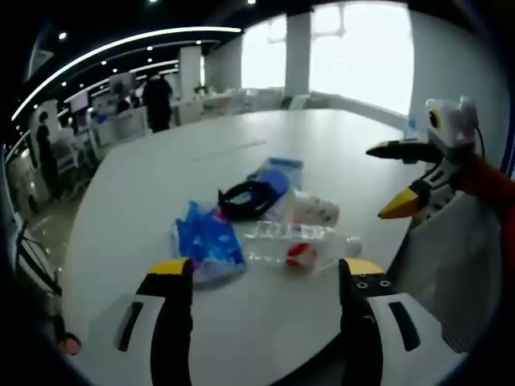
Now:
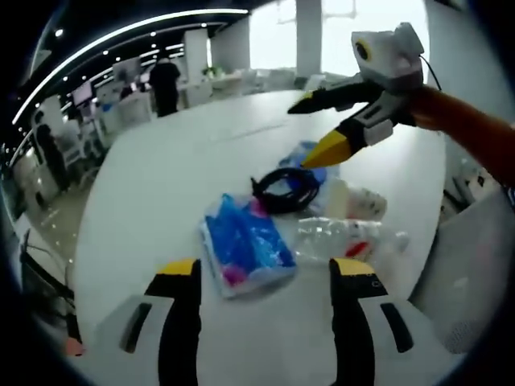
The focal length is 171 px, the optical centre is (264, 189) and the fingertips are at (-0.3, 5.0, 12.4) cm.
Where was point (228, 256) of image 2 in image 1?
[189, 253]
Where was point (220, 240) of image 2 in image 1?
[185, 241]
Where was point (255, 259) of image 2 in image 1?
[212, 257]
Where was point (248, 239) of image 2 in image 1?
[208, 240]
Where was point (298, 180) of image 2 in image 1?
[259, 192]
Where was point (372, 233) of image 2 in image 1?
[315, 237]
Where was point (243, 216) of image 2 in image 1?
[206, 221]
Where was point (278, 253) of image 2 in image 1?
[232, 252]
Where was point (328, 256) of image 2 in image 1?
[274, 256]
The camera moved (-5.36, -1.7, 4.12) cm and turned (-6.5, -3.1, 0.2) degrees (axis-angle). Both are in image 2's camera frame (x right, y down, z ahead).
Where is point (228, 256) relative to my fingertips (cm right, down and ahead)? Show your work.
Same point in image 1: (189, 253)
Lens distortion: too large to triangulate
Depth by eye ≈ 20.0 cm
Right of the camera ≈ -4.5 cm
Down from the camera ≈ 8.4 cm
Offset = (right, down, depth) - fingertips = (-4.5, 8.4, 20.0) - (-0.3, 5.0, 12.4) = (-4.2, 3.4, 7.6) cm
Between the fingers? no
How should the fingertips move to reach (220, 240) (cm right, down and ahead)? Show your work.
Same point in image 1: (185, 241)
Lens distortion: too large to triangulate
Depth by eye ≈ 22.0 cm
Right of the camera ≈ -6.0 cm
Down from the camera ≈ 7.0 cm
Offset = (right, down, depth) - fingertips = (-6.0, 7.0, 22.0) - (-0.3, 5.0, 12.4) = (-5.7, 2.0, 9.6) cm
Between the fingers? no
